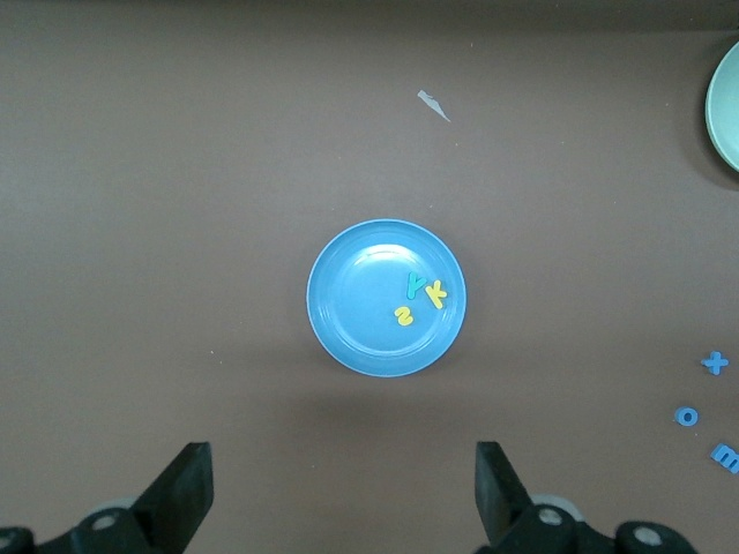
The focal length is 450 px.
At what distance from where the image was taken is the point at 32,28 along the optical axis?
0.573 metres

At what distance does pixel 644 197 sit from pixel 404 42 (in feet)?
1.202

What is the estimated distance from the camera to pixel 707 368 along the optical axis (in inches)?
22.77

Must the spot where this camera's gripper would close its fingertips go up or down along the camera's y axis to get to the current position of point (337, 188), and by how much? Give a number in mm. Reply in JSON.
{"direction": "up", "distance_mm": 182}

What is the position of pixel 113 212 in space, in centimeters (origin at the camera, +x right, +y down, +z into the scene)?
(-34.0, -9.0, 58.3)

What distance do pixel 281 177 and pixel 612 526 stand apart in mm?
636

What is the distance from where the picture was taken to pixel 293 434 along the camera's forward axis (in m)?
0.592

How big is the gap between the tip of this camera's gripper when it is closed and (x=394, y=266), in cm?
41.7

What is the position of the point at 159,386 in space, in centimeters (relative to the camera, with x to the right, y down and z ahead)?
(-28.4, 13.9, 59.2)

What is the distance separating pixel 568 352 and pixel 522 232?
0.168 meters

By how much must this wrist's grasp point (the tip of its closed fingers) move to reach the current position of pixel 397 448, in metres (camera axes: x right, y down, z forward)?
(0.043, 0.158, 0.426)

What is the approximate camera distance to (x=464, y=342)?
58.2cm

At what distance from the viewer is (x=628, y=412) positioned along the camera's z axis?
1.912 feet

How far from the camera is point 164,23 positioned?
57.0 cm

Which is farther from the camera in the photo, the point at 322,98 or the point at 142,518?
the point at 322,98

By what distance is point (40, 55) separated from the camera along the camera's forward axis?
575 millimetres

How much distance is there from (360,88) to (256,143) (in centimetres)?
15.1

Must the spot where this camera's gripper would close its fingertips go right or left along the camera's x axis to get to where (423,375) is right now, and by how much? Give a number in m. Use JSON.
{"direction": "right", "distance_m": 0.076}

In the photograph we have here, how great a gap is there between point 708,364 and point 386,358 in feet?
1.378

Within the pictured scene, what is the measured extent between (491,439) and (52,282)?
24.28 inches

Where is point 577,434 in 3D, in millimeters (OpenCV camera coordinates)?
(269, 201, 585)

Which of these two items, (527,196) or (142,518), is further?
(527,196)

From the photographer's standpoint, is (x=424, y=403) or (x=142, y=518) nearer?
(x=142, y=518)

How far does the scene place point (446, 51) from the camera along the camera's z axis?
56.5 centimetres

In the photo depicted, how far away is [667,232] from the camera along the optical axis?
571 millimetres
